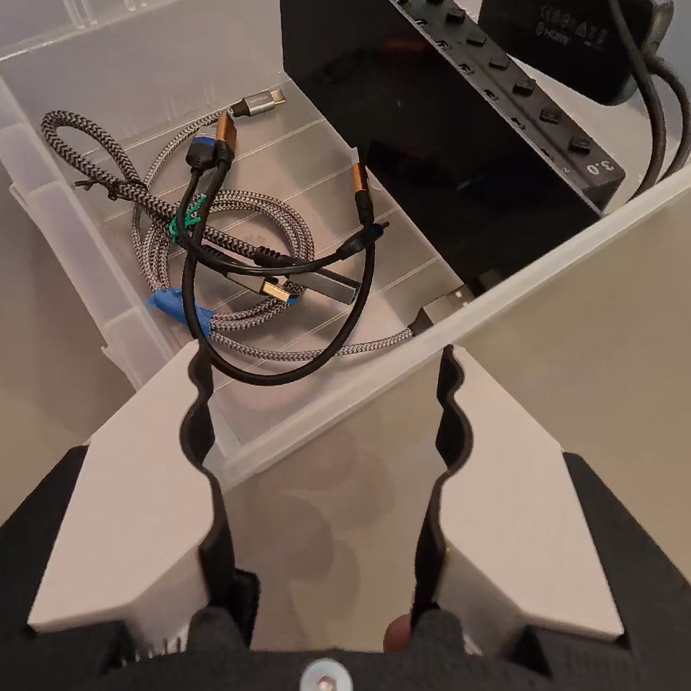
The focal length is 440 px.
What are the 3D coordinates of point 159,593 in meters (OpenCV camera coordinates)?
(-0.027, 0.037, 0.059)

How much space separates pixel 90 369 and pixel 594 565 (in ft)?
0.64

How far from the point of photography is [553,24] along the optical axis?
0.736 feet

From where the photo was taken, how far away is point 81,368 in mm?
186

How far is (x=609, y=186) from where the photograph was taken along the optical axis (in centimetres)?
18.1

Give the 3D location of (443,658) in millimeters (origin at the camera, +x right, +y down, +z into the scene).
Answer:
(12, 38, 49)

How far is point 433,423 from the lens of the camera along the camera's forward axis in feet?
0.64

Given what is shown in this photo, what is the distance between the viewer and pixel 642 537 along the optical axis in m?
0.07

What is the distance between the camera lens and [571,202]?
15.6cm

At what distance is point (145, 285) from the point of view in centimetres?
20.0

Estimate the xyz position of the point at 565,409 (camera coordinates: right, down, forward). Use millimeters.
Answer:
(100, 32, 204)

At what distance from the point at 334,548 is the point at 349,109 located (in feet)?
0.66

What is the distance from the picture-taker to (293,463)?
18.0 centimetres

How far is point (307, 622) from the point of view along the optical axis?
156 mm
